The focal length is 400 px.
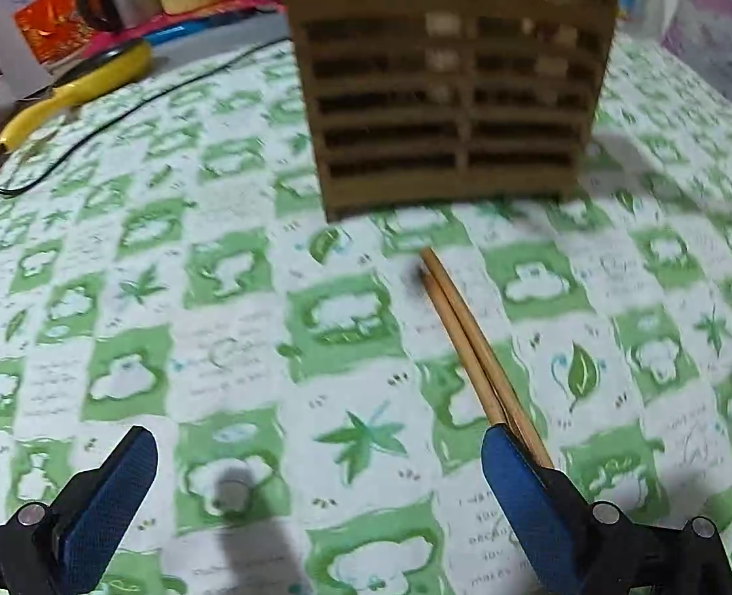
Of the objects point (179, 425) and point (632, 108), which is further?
point (632, 108)

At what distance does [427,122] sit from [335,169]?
0.156 ft

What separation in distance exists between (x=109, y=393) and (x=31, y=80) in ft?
8.498

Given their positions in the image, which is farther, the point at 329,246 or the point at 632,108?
the point at 632,108

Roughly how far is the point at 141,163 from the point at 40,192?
0.113 metres

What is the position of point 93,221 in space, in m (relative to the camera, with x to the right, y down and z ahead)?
(-0.174, -0.052, 0.214)

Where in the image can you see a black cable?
(128, 112)

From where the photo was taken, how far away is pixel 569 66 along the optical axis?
144 millimetres

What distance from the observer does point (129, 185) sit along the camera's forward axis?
23.2 centimetres

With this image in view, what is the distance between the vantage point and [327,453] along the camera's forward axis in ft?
0.429

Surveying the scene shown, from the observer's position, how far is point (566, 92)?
6.06 inches

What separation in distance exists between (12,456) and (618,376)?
0.895ft

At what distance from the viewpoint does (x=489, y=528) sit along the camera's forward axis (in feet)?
0.371

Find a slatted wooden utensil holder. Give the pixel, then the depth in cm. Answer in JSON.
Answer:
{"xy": [450, 92], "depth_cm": 15.4}

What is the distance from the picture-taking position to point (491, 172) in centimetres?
18.8

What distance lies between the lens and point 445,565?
0.349ft

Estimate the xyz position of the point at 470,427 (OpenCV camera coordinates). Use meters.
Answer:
(0.038, 0.046, 0.135)

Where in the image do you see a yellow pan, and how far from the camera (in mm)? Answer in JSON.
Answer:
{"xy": [82, 87], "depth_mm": 361}

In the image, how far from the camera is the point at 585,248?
0.184 m
